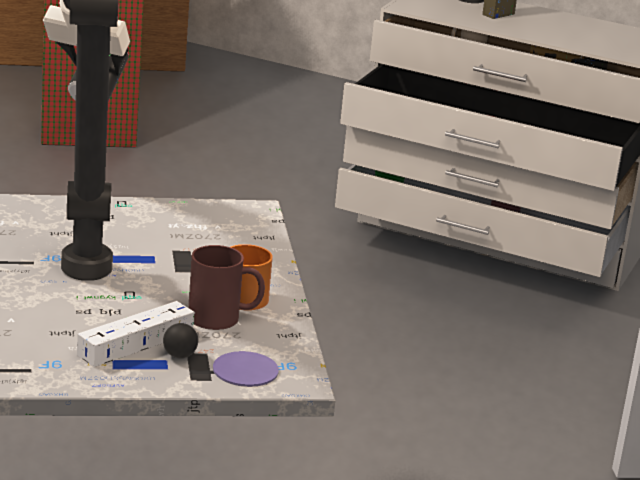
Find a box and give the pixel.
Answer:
(130, 334)

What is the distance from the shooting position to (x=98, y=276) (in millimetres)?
2702

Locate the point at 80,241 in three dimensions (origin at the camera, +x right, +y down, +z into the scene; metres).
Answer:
(-0.383, 0.002, 2.688)

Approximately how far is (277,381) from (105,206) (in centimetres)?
42.3

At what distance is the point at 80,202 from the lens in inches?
104.34

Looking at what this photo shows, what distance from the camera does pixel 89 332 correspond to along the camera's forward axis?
8.118ft

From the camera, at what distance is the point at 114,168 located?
15.257 feet

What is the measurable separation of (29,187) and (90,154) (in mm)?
1944

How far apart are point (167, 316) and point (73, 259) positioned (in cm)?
23.7

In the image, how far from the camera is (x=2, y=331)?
8.298 ft

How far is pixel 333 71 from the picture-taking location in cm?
548.2

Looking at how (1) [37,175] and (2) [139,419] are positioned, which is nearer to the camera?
(2) [139,419]

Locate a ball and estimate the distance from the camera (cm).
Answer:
(180, 340), 247.4 cm

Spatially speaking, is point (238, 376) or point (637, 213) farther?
point (637, 213)

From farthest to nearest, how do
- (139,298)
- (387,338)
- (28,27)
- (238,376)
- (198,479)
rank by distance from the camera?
(28,27)
(387,338)
(198,479)
(139,298)
(238,376)

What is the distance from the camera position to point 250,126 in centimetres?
502.3

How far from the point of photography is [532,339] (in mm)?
3971

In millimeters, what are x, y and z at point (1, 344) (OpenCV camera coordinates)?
(-472, 155, 2494)

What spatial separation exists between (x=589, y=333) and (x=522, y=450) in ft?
1.935
